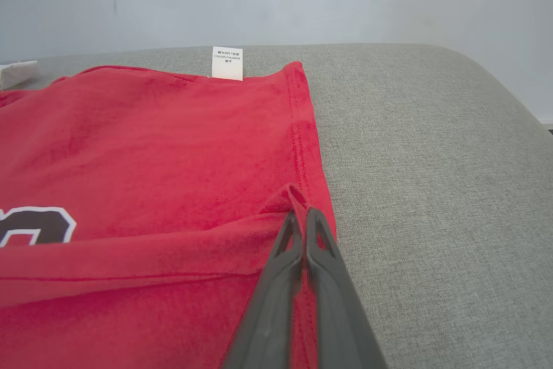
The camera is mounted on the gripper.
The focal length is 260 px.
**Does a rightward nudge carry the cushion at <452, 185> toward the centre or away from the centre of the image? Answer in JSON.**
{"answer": "away from the centre"}

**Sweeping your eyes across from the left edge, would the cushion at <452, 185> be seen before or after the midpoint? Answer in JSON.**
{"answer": "after"}

